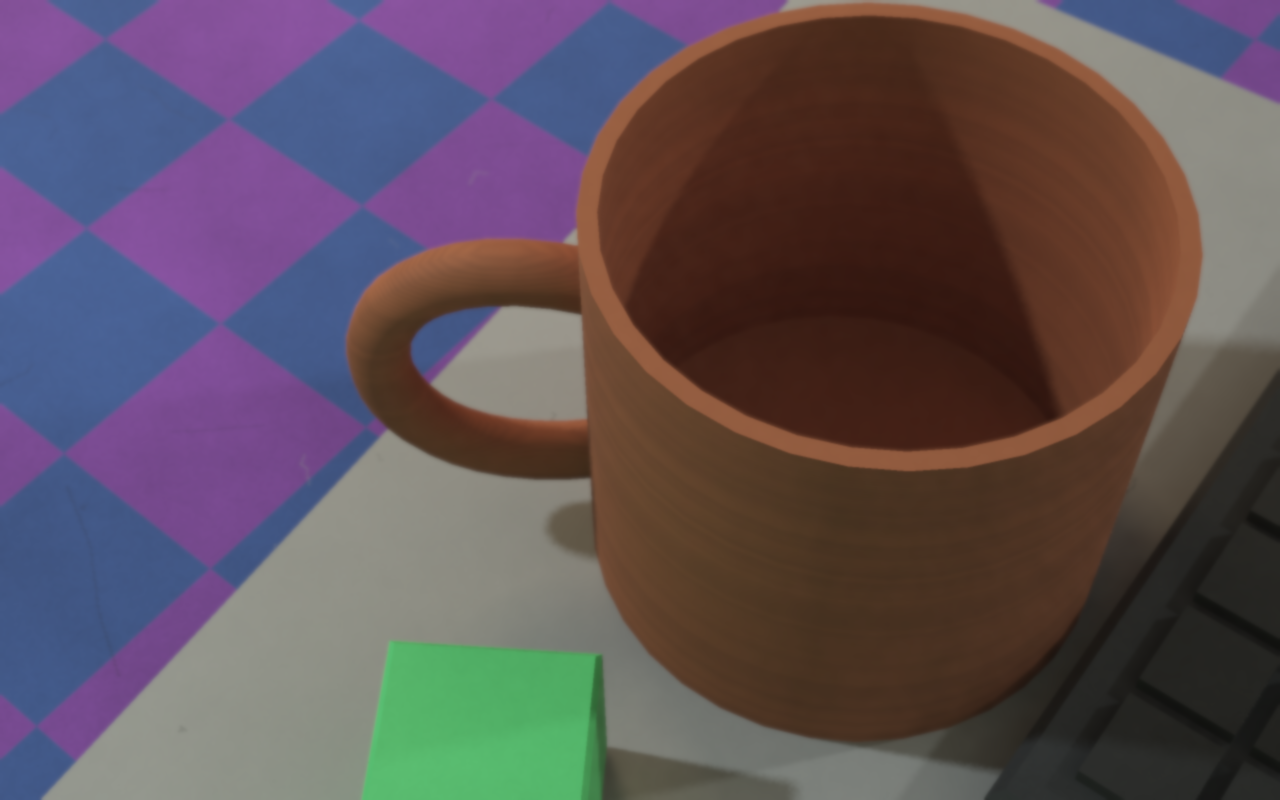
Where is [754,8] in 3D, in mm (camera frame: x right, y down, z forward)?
(25, -84, 398)

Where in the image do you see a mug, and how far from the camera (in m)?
(850, 312), 0.341 m

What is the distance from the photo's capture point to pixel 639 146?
0.279m

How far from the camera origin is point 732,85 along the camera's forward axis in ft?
0.945

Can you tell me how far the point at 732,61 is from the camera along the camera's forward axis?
0.931 ft

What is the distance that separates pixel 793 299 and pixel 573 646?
77mm

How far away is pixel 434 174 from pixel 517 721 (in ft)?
0.465

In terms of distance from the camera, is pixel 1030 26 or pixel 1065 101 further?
pixel 1030 26

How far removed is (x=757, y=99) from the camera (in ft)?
0.962

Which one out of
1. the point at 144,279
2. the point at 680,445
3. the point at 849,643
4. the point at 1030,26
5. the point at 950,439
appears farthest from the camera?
the point at 1030,26

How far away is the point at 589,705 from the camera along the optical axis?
26.6cm

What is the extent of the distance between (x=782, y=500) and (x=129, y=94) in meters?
0.202

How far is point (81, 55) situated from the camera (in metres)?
0.392

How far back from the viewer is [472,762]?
261mm

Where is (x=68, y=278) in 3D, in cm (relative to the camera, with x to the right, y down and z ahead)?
(-10.9, -2.3, 35.5)

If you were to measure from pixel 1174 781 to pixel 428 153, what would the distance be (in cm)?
19.0

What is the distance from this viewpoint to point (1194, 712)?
0.280 metres

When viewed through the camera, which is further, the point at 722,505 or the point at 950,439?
the point at 950,439
